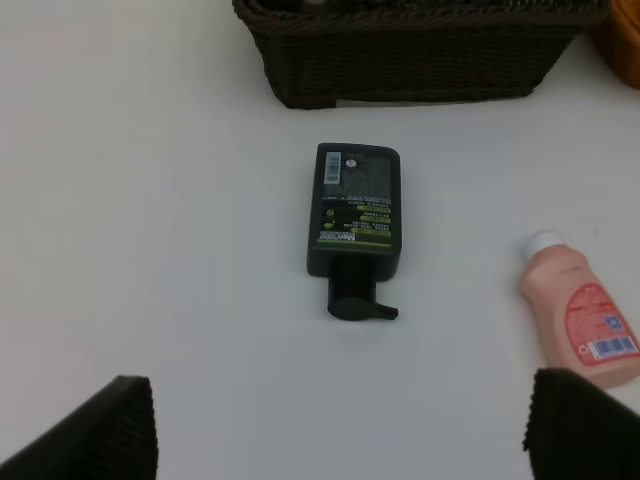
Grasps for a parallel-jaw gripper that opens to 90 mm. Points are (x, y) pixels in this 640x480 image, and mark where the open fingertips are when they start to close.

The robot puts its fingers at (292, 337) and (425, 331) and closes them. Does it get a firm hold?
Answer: No

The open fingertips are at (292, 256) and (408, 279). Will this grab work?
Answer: Yes

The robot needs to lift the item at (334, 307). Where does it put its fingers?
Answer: [[293, 229], [409, 239]]

